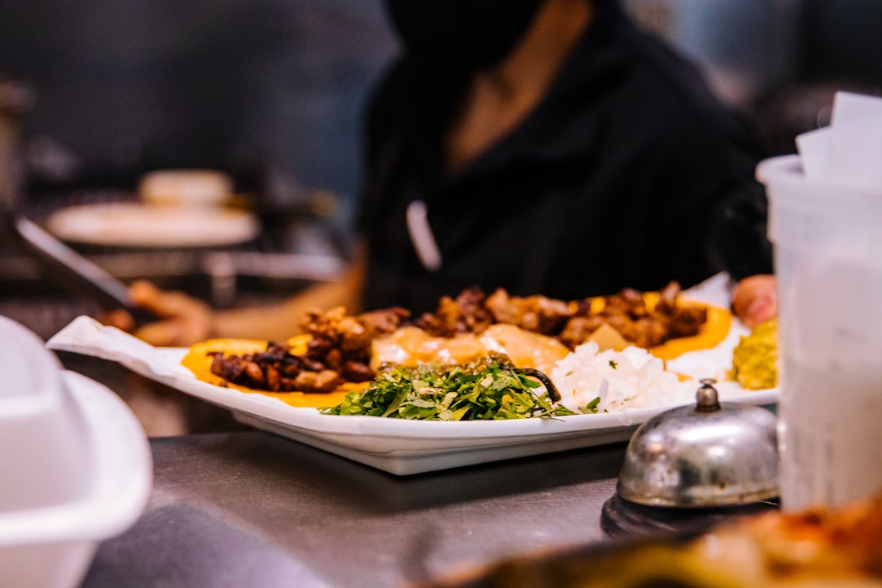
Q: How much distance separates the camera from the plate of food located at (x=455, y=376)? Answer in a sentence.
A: The plate of food located at (x=455, y=376) lies at roughly 26.7 inches from the camera.
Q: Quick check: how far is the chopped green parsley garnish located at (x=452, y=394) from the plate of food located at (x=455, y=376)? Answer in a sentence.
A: The segment joining the chopped green parsley garnish located at (x=452, y=394) and the plate of food located at (x=455, y=376) has a length of 0.7 inches.
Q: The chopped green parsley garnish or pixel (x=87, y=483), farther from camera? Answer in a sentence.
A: Of the pair the chopped green parsley garnish and pixel (x=87, y=483), the one farther out is the chopped green parsley garnish.
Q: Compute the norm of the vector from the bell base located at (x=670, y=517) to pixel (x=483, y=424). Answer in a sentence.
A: As the crow flies, the bell base located at (x=670, y=517) to pixel (x=483, y=424) is 3.6 inches.
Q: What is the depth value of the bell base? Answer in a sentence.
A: From where the picture was taken, the bell base is about 23.3 inches away.
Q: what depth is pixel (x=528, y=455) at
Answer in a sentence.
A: The z-distance from the camera to pixel (x=528, y=455) is 26.4 inches.
